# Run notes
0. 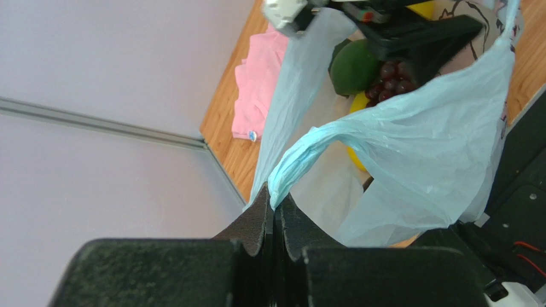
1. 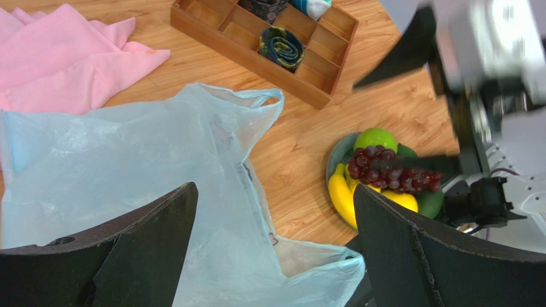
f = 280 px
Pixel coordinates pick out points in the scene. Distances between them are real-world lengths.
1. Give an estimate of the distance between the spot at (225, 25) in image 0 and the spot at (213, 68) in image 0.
roughly 12.8 centimeters
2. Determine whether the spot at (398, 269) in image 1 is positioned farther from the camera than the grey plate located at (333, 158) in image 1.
no
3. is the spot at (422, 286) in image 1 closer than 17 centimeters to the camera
yes
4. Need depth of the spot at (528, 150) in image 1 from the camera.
Somewhere near 72.2 centimeters.
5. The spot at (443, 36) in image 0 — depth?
I'd say 21.0 centimeters.
